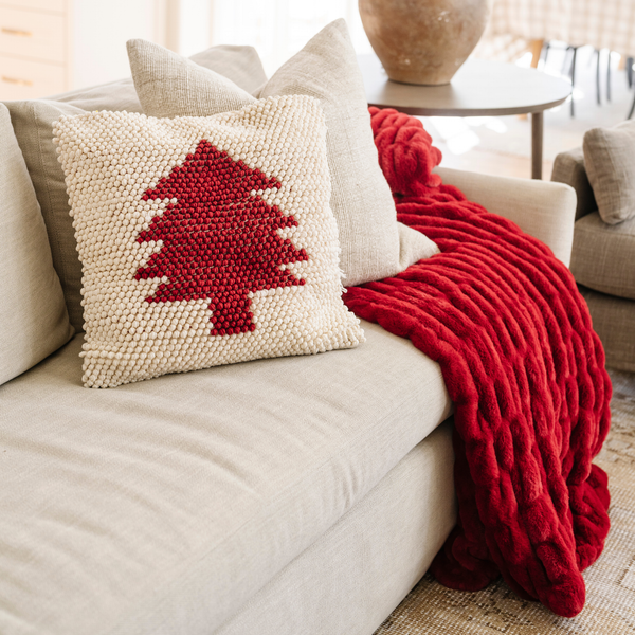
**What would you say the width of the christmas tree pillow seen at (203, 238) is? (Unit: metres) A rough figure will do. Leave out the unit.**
0.5

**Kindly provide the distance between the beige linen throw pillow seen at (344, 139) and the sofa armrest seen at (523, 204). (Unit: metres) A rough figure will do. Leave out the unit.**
0.6

